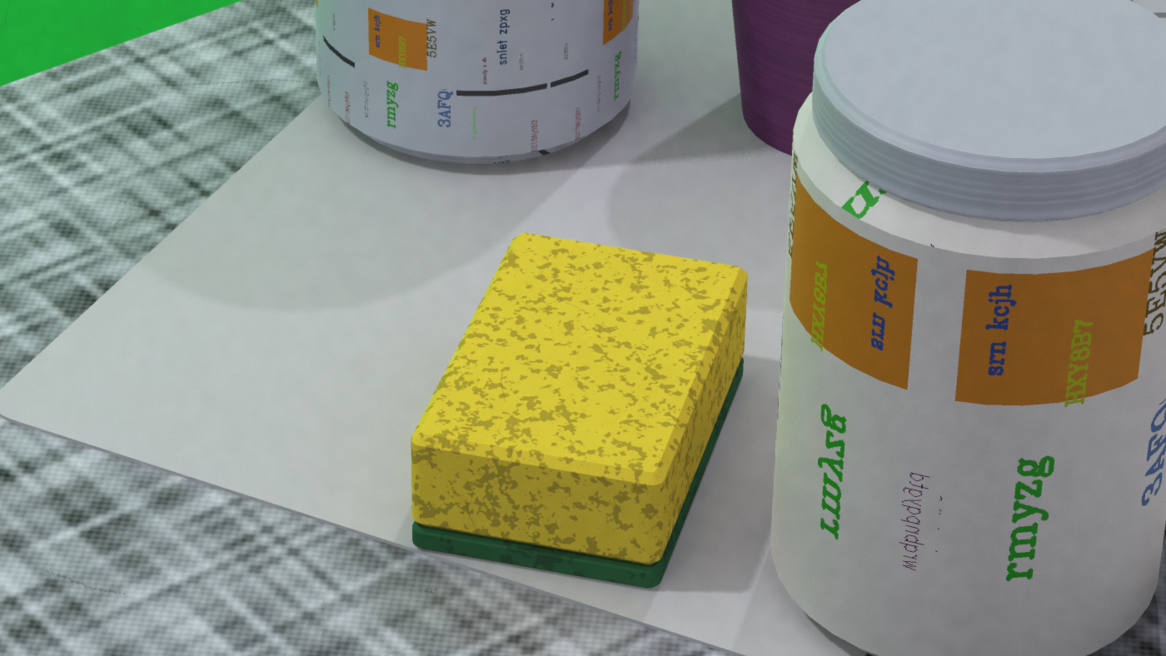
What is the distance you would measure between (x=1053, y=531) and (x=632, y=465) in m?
0.096

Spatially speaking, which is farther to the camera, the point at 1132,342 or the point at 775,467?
the point at 775,467

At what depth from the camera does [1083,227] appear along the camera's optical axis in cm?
74.4

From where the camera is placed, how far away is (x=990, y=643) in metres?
0.798

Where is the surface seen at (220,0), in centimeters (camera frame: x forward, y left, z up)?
(151.4, 14.8, 13.3)

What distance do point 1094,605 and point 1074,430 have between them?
51 millimetres

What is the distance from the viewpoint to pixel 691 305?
2.860 feet

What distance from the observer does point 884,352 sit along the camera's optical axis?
30.09 inches

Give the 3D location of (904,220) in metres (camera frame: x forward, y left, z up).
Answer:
(0.748, -0.065, 0.022)

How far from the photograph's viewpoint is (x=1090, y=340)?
75.6 cm

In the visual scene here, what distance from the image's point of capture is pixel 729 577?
0.838 m

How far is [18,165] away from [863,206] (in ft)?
1.004

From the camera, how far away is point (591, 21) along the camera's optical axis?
96.4 centimetres

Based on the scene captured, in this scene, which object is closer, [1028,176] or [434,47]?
[1028,176]

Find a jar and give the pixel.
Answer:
(976, 328)

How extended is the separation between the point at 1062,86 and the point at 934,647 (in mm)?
127

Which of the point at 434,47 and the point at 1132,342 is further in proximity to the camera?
the point at 434,47

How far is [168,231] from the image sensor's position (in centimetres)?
95.4
